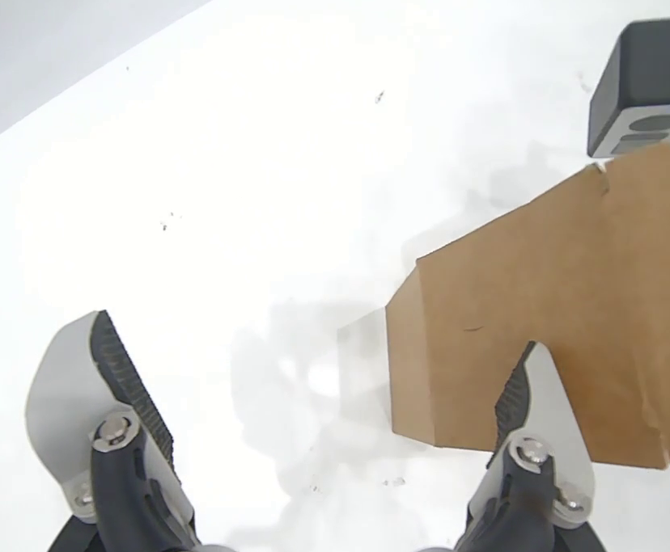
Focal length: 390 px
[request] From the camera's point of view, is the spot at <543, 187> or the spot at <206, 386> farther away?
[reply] The spot at <543, 187> is deeper.
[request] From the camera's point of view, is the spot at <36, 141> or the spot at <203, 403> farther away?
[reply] The spot at <36, 141> is deeper.
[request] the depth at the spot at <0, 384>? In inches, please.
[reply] Approximately 8.7 inches.
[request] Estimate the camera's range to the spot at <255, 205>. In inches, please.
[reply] That's 10.5 inches.
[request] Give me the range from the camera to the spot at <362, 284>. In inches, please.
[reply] 10.0 inches from the camera.
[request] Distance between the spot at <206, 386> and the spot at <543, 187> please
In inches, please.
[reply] ~10.4 inches
